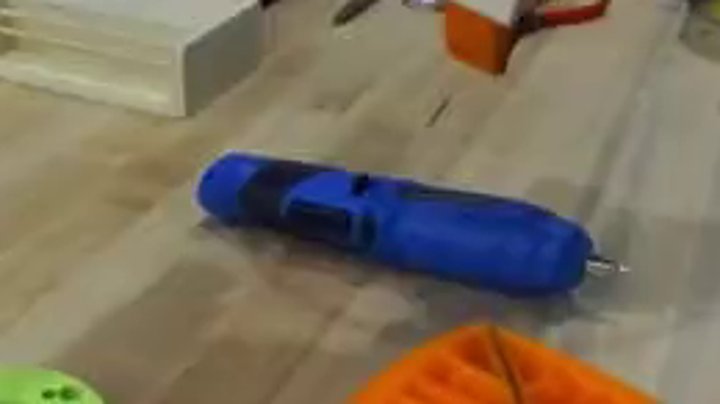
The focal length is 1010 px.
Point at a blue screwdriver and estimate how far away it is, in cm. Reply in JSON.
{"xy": [488, 242], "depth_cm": 48.3}
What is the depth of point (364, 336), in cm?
47.6
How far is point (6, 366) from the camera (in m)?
0.46
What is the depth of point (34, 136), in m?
0.66
